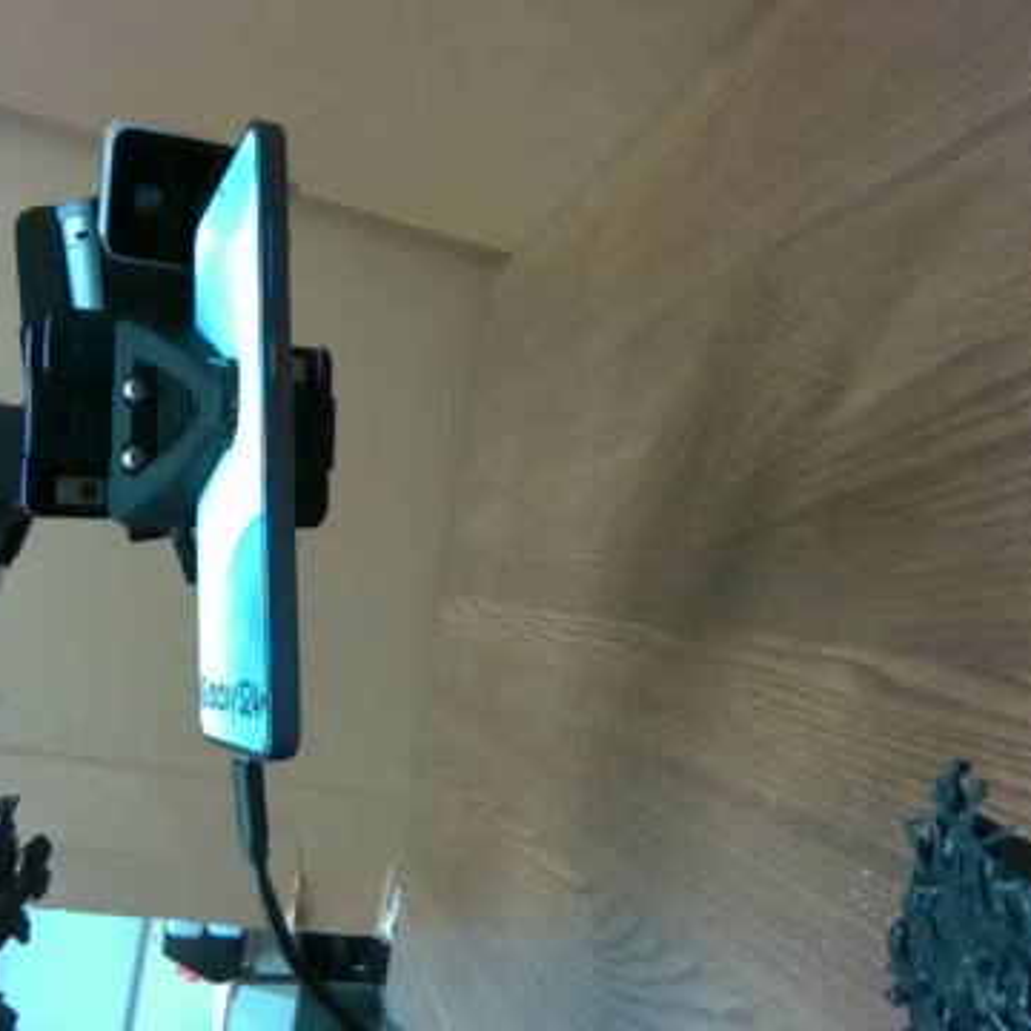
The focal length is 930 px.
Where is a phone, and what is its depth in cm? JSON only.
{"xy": [239, 241], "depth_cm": 23.5}
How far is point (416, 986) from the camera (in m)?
0.893
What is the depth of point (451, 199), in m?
0.912
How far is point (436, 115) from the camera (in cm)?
75.7
